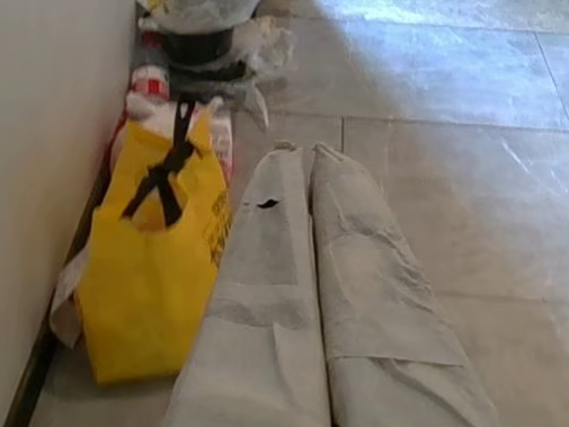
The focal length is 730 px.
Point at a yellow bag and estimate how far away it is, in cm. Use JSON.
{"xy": [168, 197], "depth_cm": 83.5}
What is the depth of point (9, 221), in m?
0.80
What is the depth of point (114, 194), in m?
0.91
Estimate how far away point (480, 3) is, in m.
1.70
